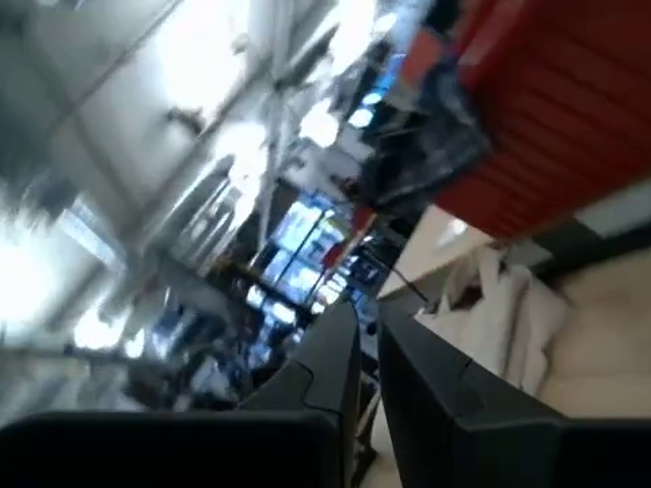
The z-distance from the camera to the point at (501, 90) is 40.8 centimeters.
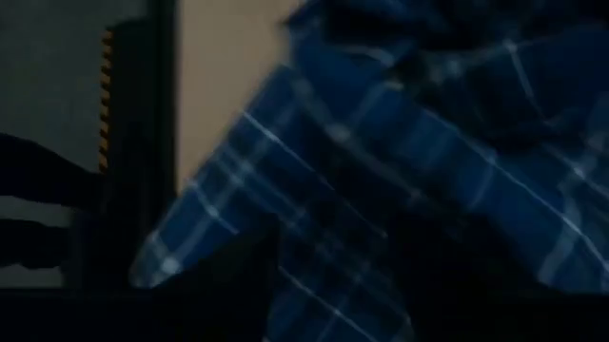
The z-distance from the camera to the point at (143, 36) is 15.4 centimeters.
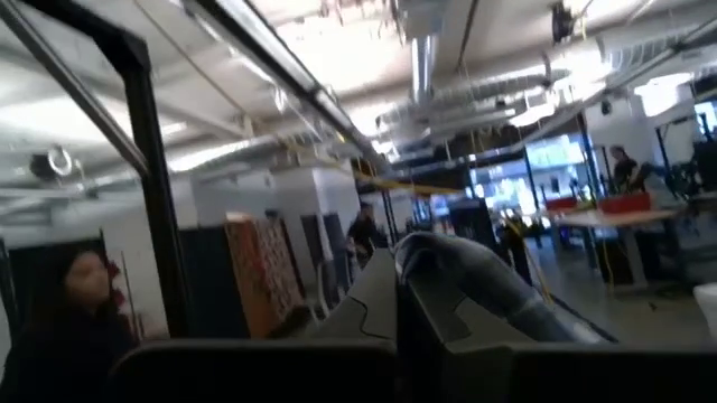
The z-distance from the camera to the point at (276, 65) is 191.9 centimeters.
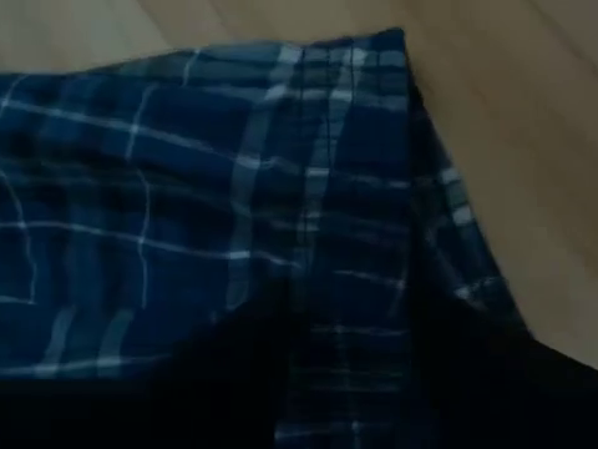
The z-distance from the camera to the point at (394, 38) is 12.2 centimeters.
